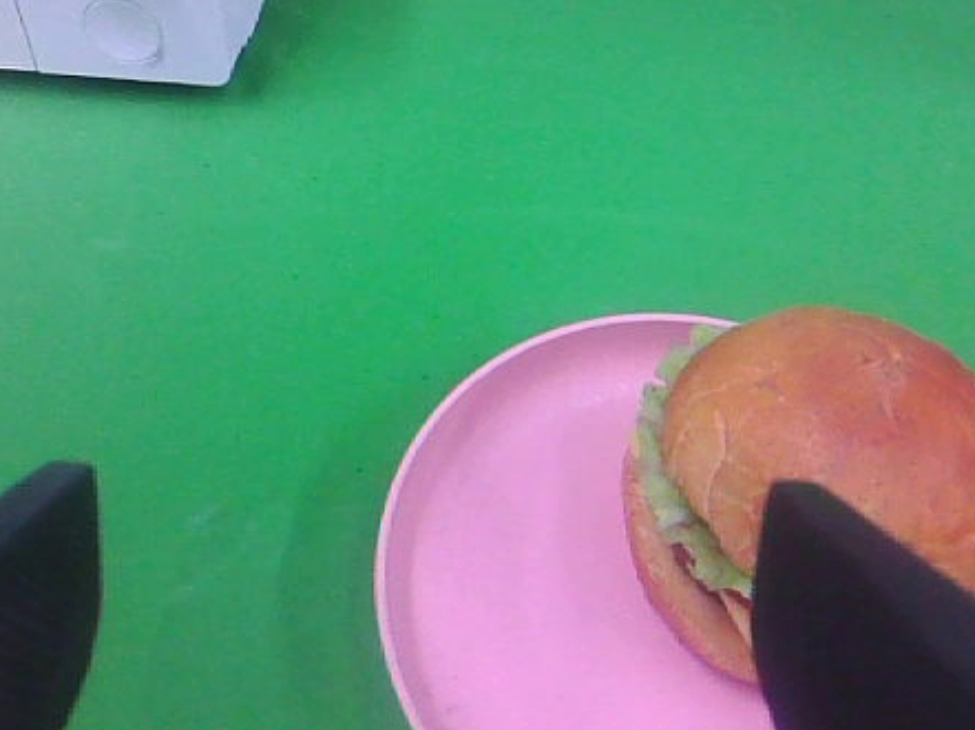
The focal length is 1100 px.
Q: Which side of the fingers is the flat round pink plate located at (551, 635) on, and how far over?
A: Should be 1.6 inches to the right.
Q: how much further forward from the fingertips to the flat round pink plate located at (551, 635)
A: Roughly 7.7 inches.
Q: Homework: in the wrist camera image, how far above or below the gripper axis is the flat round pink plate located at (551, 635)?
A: 6.8 inches down in the wrist view.
